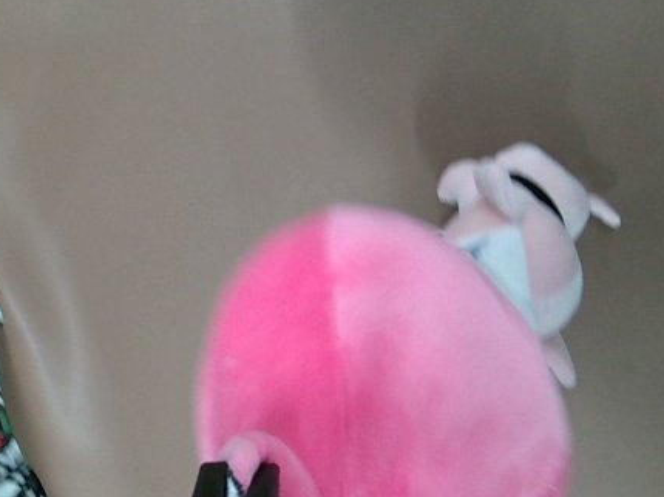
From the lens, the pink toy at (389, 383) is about 7.1 in away.
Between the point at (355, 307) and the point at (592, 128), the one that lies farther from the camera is the point at (592, 128).
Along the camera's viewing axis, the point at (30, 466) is 27.1 in out.
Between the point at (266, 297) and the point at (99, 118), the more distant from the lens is the point at (99, 118).
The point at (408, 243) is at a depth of 7.9 in.
